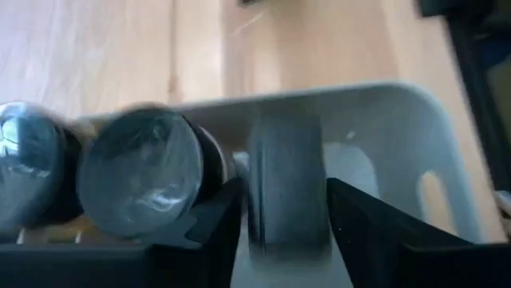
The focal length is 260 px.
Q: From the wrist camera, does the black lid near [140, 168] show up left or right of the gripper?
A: left
